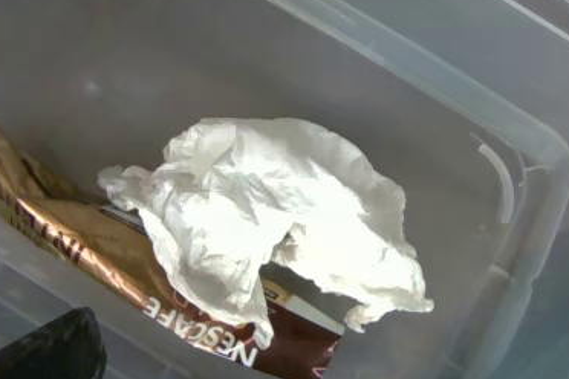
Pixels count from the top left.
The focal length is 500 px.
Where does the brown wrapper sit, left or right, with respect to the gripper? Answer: From what I can see, left.
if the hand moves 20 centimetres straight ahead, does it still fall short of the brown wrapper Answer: No
